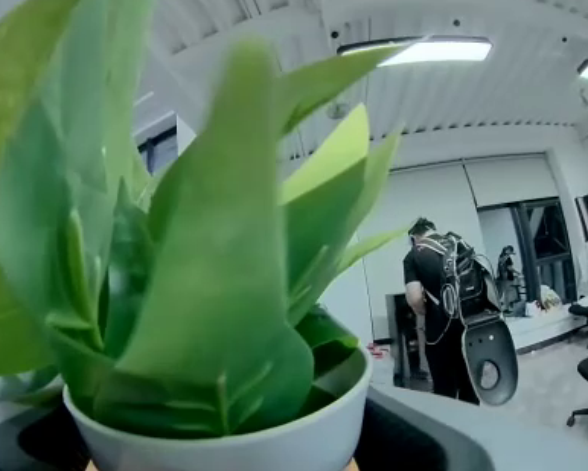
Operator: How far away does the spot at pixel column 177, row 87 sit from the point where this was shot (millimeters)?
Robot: 1397 millimeters.
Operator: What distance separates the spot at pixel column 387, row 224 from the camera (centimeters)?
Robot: 302.5 centimeters.
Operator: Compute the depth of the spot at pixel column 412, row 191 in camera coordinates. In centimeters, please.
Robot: 310.1 centimeters.
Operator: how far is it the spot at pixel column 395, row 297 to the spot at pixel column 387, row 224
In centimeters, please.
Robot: 111.0 centimeters.
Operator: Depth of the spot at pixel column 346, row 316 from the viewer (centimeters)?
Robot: 268.4 centimeters.
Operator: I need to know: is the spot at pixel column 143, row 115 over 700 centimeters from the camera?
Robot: No.
